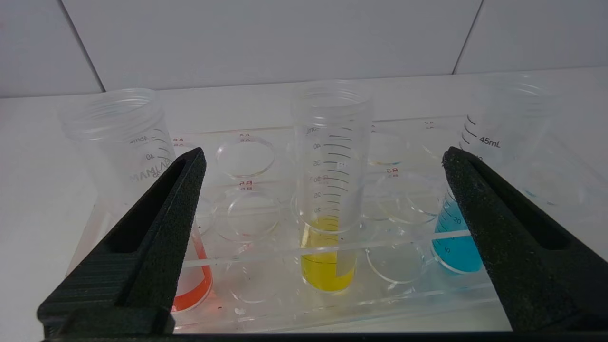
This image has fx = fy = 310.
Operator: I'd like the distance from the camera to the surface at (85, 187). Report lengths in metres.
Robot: The depth is 0.233 metres.
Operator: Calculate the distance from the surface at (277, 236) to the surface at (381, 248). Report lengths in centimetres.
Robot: 6.8 centimetres
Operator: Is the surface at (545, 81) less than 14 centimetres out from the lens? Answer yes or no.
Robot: No.
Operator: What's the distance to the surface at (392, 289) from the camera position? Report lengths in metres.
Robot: It's about 0.182 metres away.
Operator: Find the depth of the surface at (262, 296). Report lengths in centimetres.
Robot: That's 17.4 centimetres.
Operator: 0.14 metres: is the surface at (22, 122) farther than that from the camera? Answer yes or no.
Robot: Yes.
